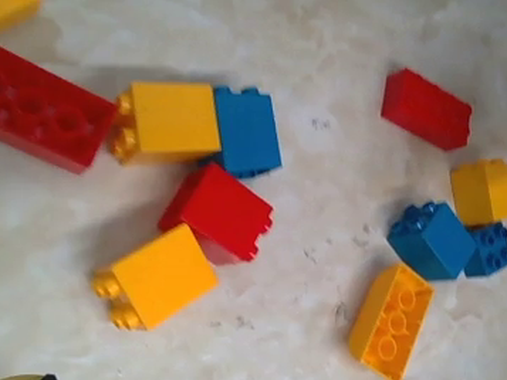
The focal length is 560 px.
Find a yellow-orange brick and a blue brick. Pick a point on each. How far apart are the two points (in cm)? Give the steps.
Yellow-orange brick: at (391, 315), depth ≈ 32.2 cm
Blue brick: at (246, 119), depth ≈ 27.3 cm
Difference in the image plane ≈ 13.1 cm
Depth difference = 32.2 - 27.3 = 4.9 cm
Total distance = sqrt(difference in the image plane^2 + depth difference^2) = sqrt(13.1^2 + 4.9^2) = 14.0 cm
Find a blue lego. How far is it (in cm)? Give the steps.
Position in the image: (492, 255)
Edges: (480, 229), (492, 272)
Span in the image = sqrt((492 - 480)^2 + (272 - 229)^2) = 45 px
True span ≈ 3.0 cm
Distance from the camera = focal length * true span / span in the image = 560 * 3.0 / 45 = 37.3 cm
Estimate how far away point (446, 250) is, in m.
0.34
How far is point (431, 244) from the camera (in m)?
0.33
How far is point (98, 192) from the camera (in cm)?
25.9
